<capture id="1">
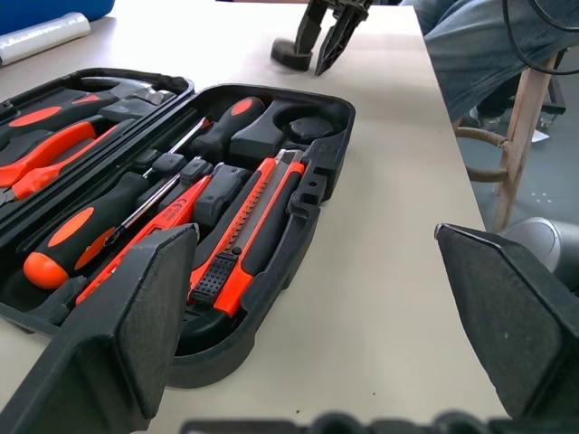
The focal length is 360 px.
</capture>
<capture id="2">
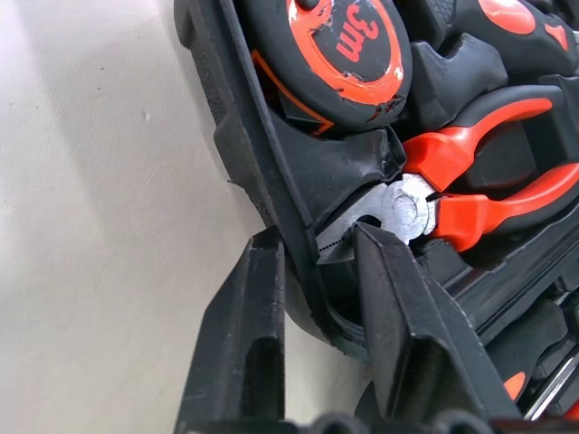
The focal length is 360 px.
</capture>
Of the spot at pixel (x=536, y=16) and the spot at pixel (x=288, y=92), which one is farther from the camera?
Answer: the spot at pixel (x=536, y=16)
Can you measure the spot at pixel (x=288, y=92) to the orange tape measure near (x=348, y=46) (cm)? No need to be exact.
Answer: 2 cm
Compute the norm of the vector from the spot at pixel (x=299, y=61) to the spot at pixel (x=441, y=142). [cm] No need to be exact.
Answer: 6 cm
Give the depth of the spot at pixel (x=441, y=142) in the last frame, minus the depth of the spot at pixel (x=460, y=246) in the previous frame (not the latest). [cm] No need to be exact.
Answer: 3 cm
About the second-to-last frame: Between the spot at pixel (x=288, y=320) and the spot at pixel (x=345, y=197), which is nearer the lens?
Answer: the spot at pixel (x=288, y=320)
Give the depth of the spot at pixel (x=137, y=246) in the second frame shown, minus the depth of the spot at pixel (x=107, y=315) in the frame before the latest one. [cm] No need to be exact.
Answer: 5 cm
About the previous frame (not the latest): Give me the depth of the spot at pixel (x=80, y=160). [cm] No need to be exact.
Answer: 22 cm
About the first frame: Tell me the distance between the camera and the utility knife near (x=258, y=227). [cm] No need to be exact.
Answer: 19 cm
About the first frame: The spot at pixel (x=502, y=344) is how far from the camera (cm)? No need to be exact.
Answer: 7 cm
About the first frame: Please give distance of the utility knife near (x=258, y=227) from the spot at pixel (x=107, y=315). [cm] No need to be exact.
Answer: 13 cm
